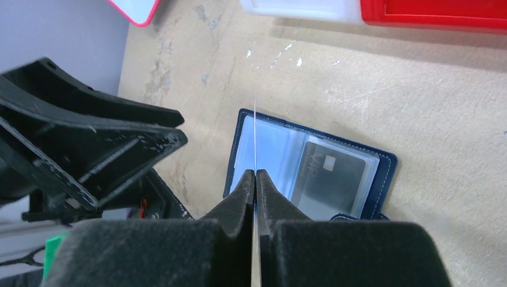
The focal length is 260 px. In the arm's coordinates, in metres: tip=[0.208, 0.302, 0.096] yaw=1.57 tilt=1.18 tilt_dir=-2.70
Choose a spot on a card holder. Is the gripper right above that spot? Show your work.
Card holder: pixel (328, 170)
Going straight down, the gripper lands at: (326, 173)
Offset right in the image ≈ 0.002 m
Offset up in the image ≈ 0.002 m
Image right, in the arm's axes = (cos(yaw), sin(yaw)) = (cos(1.57), sin(1.57)) = (0.001, 1.000)
Image up, in the arm's axes = (-sin(yaw), cos(yaw)) = (-1.000, 0.001)
Move = offset right × image right + offset up × image up = 0.002 × (0.001, 1.000) + 0.002 × (-1.000, 0.001) = (-0.002, 0.002) m
Goal = tip + move = (0.208, 0.302) + (-0.002, 0.002) = (0.206, 0.304) m
Distance to move = √((-0.002)² + 0.002²) = 0.003 m
Lined up (within 0.02 m)? 0.003 < 0.02, so yes
